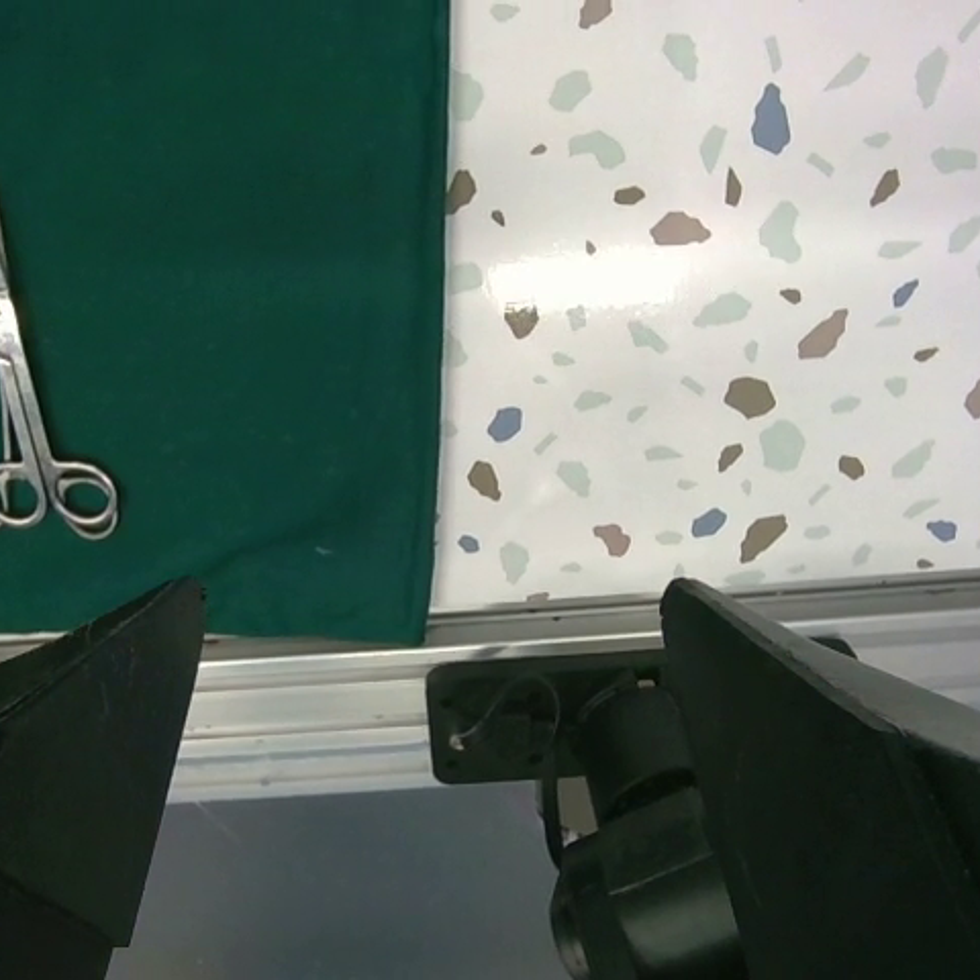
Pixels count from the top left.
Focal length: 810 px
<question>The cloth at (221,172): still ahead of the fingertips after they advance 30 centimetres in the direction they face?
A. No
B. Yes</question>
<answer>A</answer>
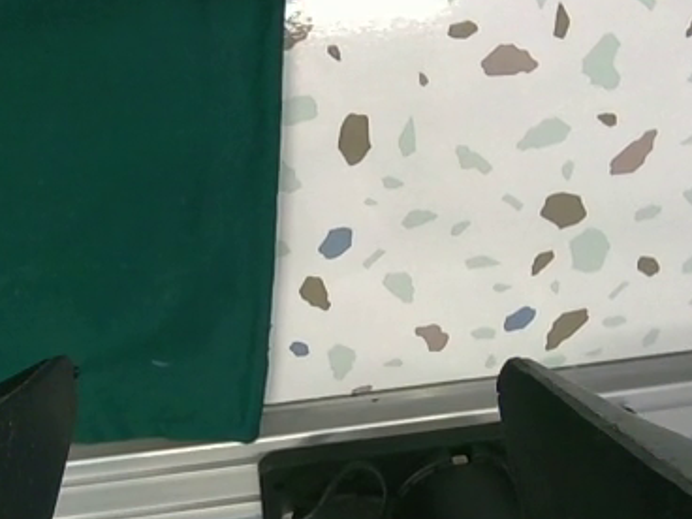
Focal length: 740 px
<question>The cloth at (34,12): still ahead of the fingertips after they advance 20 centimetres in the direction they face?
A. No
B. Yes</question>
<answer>A</answer>
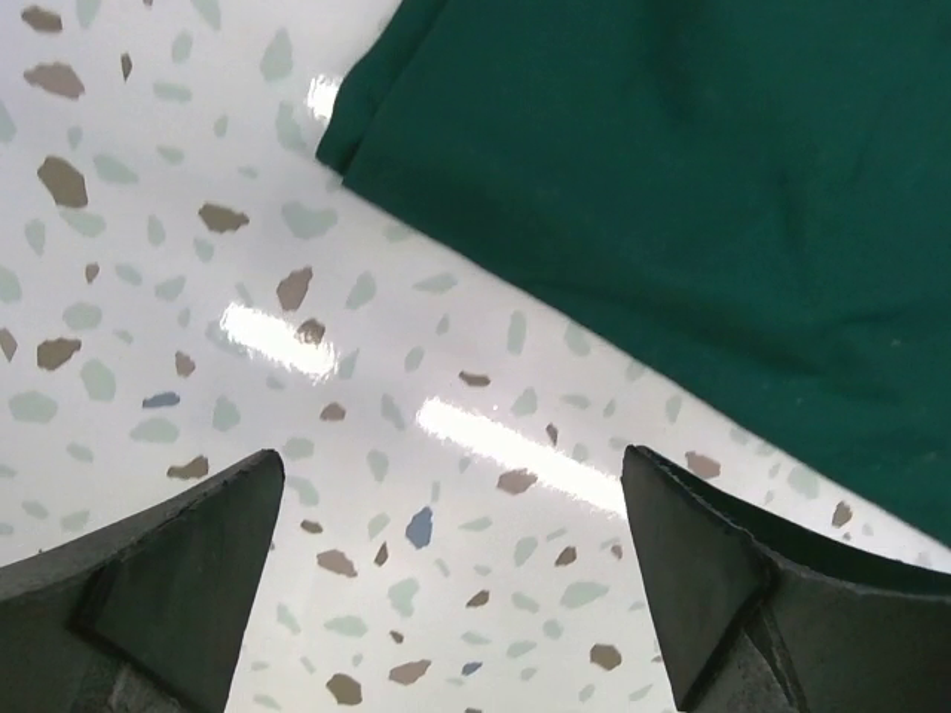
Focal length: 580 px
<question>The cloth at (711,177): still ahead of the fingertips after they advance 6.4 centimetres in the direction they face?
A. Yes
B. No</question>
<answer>A</answer>
